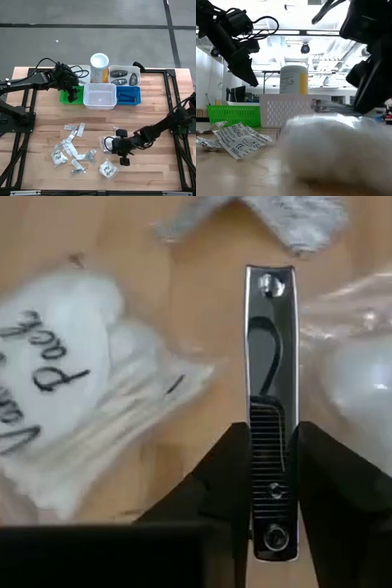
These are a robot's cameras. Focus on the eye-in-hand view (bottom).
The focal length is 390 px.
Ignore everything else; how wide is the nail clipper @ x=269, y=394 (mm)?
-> 13 mm
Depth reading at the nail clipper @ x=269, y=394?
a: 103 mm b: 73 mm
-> a
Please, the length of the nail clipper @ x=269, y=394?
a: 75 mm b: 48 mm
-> a
